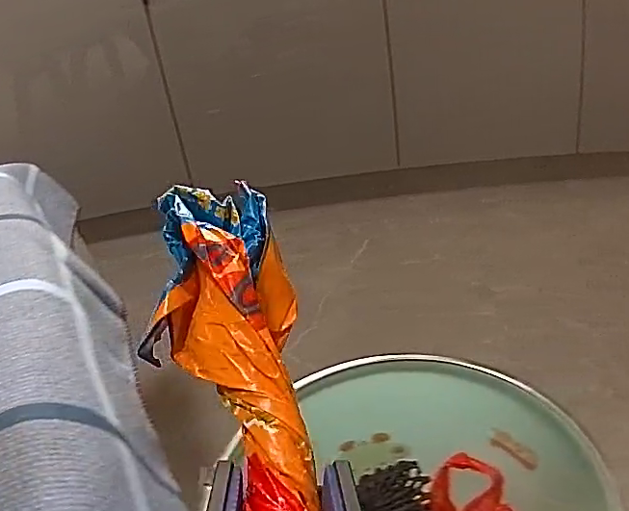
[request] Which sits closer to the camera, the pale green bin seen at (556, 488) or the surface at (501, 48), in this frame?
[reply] the pale green bin seen at (556, 488)
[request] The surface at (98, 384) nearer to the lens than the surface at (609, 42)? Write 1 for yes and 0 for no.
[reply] 1
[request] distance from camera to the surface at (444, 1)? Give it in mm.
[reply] about 1022 millimeters
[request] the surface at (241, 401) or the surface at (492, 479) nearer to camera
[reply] the surface at (241, 401)
